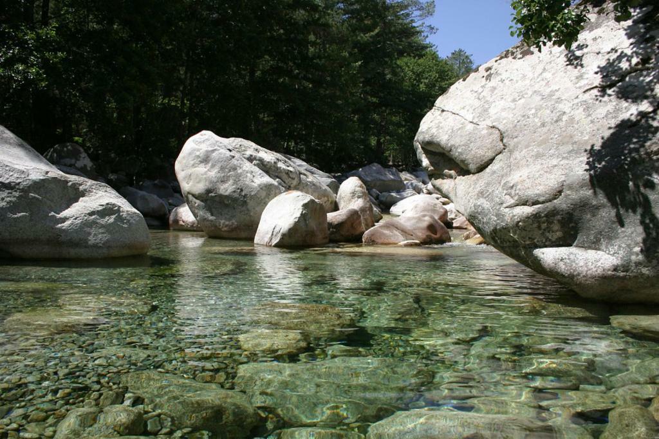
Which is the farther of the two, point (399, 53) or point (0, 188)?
point (399, 53)

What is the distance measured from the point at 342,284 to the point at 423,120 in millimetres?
1812

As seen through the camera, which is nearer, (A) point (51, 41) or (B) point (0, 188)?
(B) point (0, 188)

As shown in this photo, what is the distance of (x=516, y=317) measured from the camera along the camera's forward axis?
4.16 metres

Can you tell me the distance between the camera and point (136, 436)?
88.0 inches

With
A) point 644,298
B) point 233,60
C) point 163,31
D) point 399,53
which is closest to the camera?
point 644,298

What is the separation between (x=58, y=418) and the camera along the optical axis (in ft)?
7.77

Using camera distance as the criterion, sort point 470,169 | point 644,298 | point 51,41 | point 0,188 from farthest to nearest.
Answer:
point 51,41, point 0,188, point 470,169, point 644,298

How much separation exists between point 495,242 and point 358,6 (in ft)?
97.7

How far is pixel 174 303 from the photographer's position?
4.59 metres

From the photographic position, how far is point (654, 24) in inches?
174

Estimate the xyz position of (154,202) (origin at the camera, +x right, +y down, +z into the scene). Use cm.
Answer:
(-426, -42, 1378)

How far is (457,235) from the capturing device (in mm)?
11805

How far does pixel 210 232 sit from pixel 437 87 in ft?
90.9

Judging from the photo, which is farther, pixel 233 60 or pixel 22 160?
pixel 233 60

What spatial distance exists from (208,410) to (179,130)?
2136 centimetres

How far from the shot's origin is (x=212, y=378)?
2.89m

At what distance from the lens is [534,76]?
4.88 meters

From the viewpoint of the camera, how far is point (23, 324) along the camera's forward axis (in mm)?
3725

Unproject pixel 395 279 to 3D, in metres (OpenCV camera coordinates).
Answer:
(0.69, 0.63, 5.88)

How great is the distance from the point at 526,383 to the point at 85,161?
1589cm

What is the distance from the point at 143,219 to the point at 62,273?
180 centimetres

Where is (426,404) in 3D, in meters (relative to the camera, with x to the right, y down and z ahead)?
(0.44, 0.84, 2.56)
